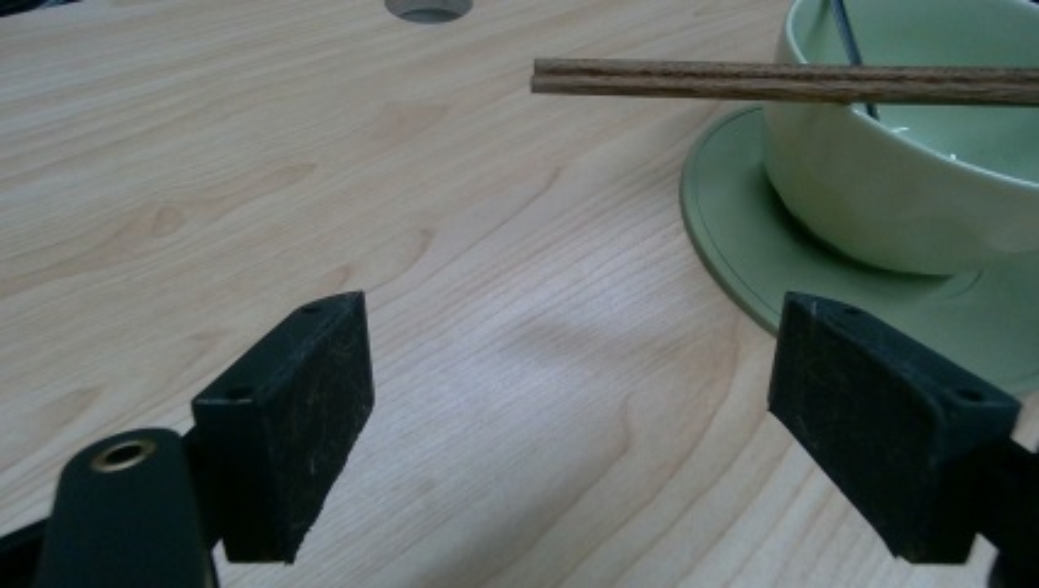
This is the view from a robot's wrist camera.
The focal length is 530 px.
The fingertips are 6.1 cm off the table.
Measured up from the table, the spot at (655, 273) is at 0.0 cm.
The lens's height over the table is 15.6 cm.
